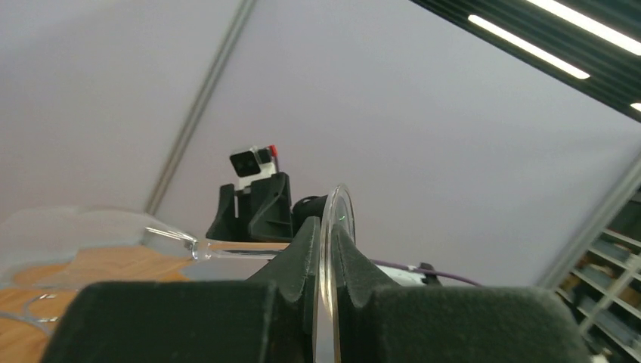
depth to the spot at (608, 51)	235 cm.
the spot at (609, 262) range from camera	416 cm.
estimated 3D distance, the spot at (221, 53) to the spot at (360, 97)	39 cm.
the spot at (472, 223) depth	82 cm.
line length the spot at (230, 176) to the spot at (472, 223)	66 cm.
camera depth of the spot at (397, 207)	85 cm.
the spot at (360, 97) camera depth	83 cm.
viewer distance to the spot at (230, 176)	93 cm.
